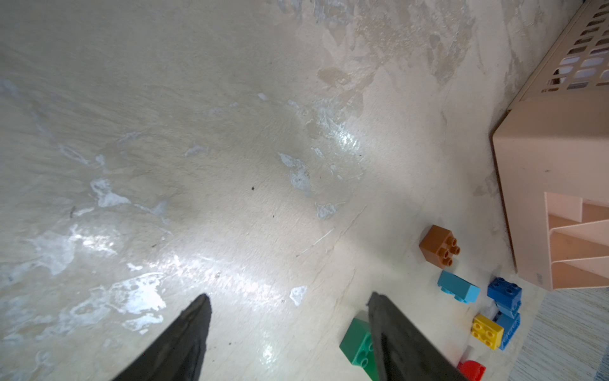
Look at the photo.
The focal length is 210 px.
Prompt: Depth of the spot at (200,239) from the viewer, in millimeters? Digits only.
Response: 130

Prompt: Give the depth of the spot at (542,47) relative to the camera. Measure in millimeters. Digits only.
Response: 287

Prompt: Is the spot at (262,105) less than 230 millimeters out from the lens? True or false?
Response: True

Prompt: Could you work out the distance between the spot at (66,57) and the spot at (262,105), in millimeters? Digits only.
Response: 88

Prompt: Find the distance between the spot at (145,333) and the camera. Measure in millimeters. Digits only.
Response: 126

Prompt: Which is farther away in this picture, the spot at (66,57) or the spot at (546,264)?
Response: spot at (546,264)

Prompt: Could you check if the spot at (508,211) is closer to the camera than 500 millimeters? True or false?
Response: True

